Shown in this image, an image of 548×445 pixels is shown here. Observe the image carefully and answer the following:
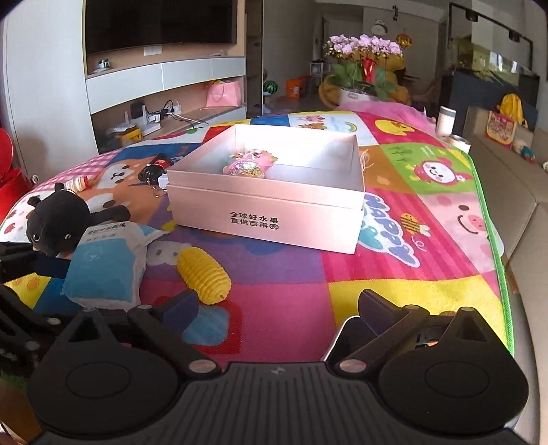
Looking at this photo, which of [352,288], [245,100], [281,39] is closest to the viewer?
[352,288]

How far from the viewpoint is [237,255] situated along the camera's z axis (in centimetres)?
24.4

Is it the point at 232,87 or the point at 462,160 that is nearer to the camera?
the point at 462,160

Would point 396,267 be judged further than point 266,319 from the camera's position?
Yes

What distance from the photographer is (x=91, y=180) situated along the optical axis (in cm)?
38.9

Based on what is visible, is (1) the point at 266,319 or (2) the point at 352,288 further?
(2) the point at 352,288

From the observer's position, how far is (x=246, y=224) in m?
0.251

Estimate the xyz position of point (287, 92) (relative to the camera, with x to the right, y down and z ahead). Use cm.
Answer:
(16.3, -236.0, 392.8)

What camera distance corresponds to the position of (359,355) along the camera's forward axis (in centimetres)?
6.1

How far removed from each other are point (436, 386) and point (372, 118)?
0.725 meters

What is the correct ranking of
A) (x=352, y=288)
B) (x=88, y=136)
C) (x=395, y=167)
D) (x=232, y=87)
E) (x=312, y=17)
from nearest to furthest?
1. (x=352, y=288)
2. (x=395, y=167)
3. (x=88, y=136)
4. (x=232, y=87)
5. (x=312, y=17)

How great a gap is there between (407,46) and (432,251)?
18.673 feet

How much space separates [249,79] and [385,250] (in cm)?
265.1

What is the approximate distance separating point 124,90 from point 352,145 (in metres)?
1.400

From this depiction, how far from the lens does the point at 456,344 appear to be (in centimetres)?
5.6

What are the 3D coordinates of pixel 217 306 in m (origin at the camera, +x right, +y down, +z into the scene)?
(-0.048, 0.061, 0.195)

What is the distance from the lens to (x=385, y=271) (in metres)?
0.229

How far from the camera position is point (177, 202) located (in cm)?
25.7

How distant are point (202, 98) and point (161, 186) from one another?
220.7 centimetres

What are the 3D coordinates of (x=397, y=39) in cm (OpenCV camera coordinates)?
(248.6, -396.4, 375.4)

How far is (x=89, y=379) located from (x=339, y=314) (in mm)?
180

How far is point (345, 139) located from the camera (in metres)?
0.360

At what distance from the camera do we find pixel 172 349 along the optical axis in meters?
0.062
